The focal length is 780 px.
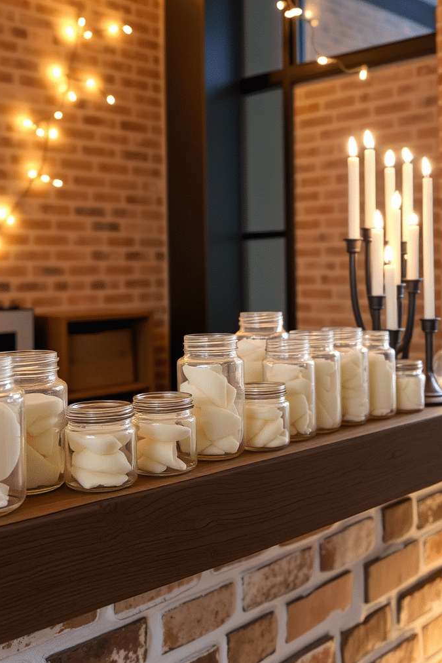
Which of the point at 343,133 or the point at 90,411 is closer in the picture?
the point at 90,411

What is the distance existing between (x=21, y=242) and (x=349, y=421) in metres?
2.45

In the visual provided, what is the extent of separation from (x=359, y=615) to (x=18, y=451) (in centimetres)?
76

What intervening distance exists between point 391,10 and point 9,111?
169 centimetres

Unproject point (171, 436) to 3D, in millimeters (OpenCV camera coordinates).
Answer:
(-53, 112, 841)

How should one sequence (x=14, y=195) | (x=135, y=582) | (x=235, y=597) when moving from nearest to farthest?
(x=135, y=582) < (x=235, y=597) < (x=14, y=195)

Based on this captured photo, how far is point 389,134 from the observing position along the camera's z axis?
326 cm

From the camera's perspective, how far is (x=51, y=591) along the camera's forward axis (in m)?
0.69

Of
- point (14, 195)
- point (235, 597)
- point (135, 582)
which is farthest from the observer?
point (14, 195)

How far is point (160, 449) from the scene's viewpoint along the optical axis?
2.75ft

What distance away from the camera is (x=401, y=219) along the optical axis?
5.53 feet

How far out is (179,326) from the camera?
12.6ft

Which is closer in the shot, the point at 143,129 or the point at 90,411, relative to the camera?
the point at 90,411

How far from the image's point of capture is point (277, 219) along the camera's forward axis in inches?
149

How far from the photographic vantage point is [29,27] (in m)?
3.25

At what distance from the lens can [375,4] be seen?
3335 millimetres

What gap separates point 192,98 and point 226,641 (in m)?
3.07

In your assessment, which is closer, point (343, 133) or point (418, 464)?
point (418, 464)

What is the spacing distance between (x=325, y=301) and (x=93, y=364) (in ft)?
3.52

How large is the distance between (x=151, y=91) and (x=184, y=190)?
1.74 feet

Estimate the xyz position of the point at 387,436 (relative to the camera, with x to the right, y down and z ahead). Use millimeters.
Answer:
(232, 145, 1086)

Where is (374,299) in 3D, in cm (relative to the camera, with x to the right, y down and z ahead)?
(29, -6, 145)

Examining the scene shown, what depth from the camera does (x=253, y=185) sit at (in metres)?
3.87
